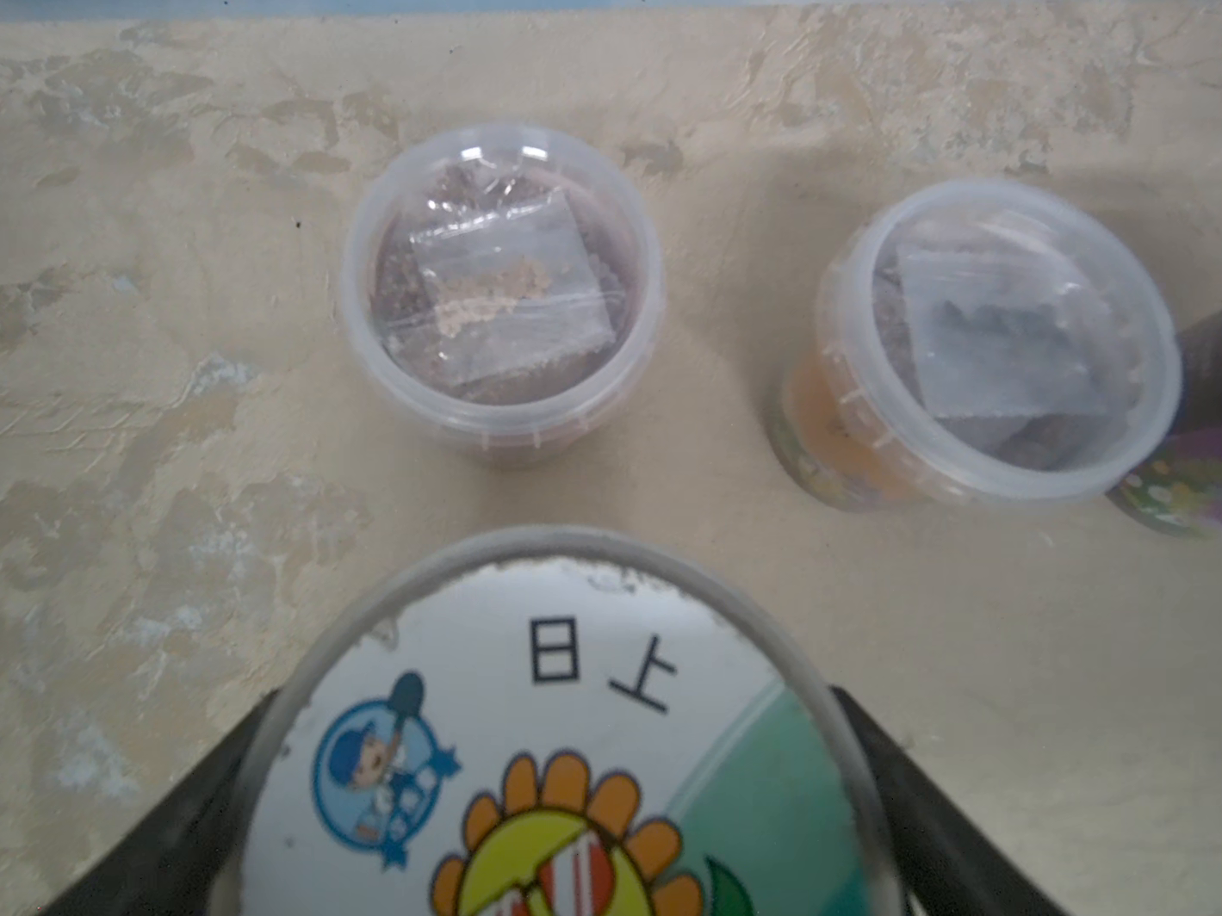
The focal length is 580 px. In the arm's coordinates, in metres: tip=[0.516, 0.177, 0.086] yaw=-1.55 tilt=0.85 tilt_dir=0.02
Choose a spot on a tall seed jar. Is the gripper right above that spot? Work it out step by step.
Tall seed jar: at (540, 837)
Going straight down, the gripper lands at: (554, 739)
Error right in the image ~ -0.002 m
Error up in the image ~ -0.007 m
Image right, in the arm's axes = (cos(yaw), sin(yaw)) = (cos(-1.55), sin(-1.55)) = (0.021, -1.000)
Image up, in the arm's axes = (-sin(yaw), cos(yaw)) = (1.000, 0.021)
Move = error right * image right + error up * image up = -0.002 * (0.021, -1.000) + (-0.007) * (1.000, 0.021) = (-0.007, 0.002) m
Target = tip + move = (0.516, 0.177) + (-0.007, 0.002) = (0.509, 0.179) m
Length of the move = sqrt((-0.007)**2 + 0.002**2) = 0.007 m
Lined up (within 0.02 m)? 0.007 < 0.02, so yes
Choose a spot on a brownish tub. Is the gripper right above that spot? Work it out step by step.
Brownish tub: at (501, 290)
Going straight down, the gripper lands at: (554, 739)
Error right in the image ~ -0.012 m
Error up in the image ~ 0.080 m
Image right, in the arm's axes = (cos(yaw), sin(yaw)) = (cos(-1.55), sin(-1.55)) = (0.021, -1.000)
Image up, in the arm's axes = (-sin(yaw), cos(yaw)) = (1.000, 0.021)
Move = error right * image right + error up * image up = -0.012 * (0.021, -1.000) + 0.080 * (1.000, 0.021) = (0.080, 0.014) m
Target = tip + move = (0.516, 0.177) + (0.080, 0.014) = (0.596, 0.191) m
Length of the move = sqrt(0.080**2 + 0.014**2) = 0.081 m
Lined up (within 0.02 m)? 0.081 >= 0.02, so no
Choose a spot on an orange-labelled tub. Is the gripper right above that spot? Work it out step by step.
Orange-labelled tub: at (988, 346)
Going straight down, the gripper lands at: (554, 739)
Error right in the image ~ 0.094 m
Error up in the image ~ 0.072 m
Image right, in the arm's axes = (cos(yaw), sin(yaw)) = (cos(-1.55), sin(-1.55)) = (0.021, -1.000)
Image up, in the arm's axes = (-sin(yaw), cos(yaw)) = (1.000, 0.021)
Move = error right * image right + error up * image up = 0.094 * (0.021, -1.000) + 0.072 * (1.000, 0.021) = (0.074, -0.092) m
Target = tip + move = (0.516, 0.177) + (0.074, -0.092) = (0.590, 0.085) m
Length of the move = sqrt(0.074**2 + (-0.092)**2) = 0.118 m
Lined up (within 0.02 m)? 0.118 >= 0.02, so no
